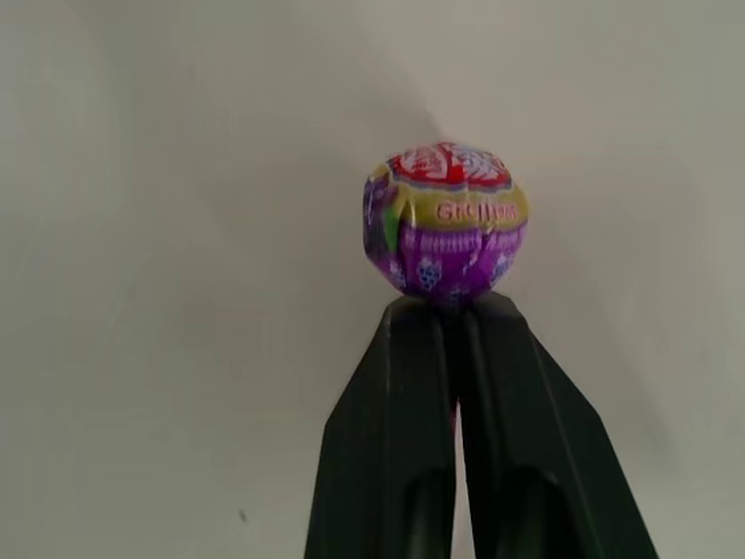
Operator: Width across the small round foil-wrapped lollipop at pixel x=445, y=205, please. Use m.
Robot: I'd estimate 0.027 metres.
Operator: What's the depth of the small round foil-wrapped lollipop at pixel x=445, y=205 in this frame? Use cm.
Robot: Roughly 8.0 centimetres from the viewpoint.
